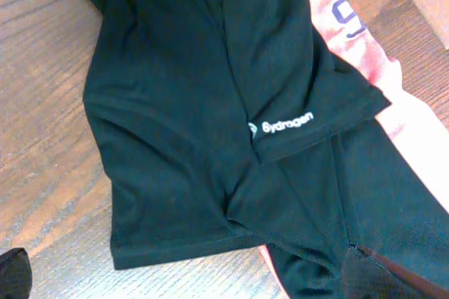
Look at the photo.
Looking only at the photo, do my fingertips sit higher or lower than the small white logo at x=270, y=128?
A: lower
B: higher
A: lower
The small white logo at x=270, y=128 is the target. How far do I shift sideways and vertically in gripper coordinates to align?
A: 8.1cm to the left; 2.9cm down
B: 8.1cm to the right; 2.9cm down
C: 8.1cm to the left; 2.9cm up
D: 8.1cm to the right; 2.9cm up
B: 8.1cm to the right; 2.9cm down
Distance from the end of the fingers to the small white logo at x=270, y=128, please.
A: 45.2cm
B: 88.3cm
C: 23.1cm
C: 23.1cm
